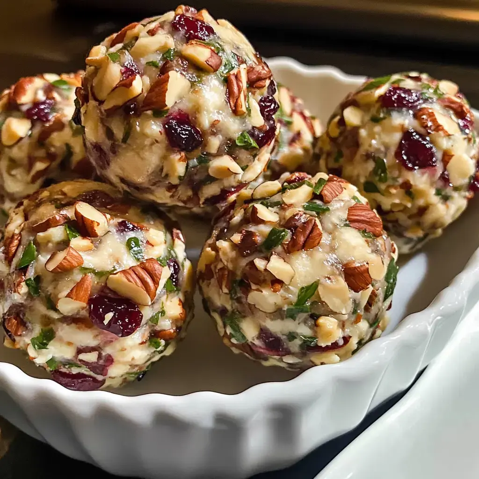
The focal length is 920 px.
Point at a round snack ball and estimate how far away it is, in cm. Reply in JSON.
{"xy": [179, 108], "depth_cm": 19.8}
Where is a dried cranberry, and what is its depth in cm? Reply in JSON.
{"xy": [119, 317], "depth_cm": 19.7}
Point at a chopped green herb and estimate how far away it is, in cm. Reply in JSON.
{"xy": [391, 278], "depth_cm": 21.1}
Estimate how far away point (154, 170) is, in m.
0.202
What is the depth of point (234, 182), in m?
0.209
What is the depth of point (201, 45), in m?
0.203
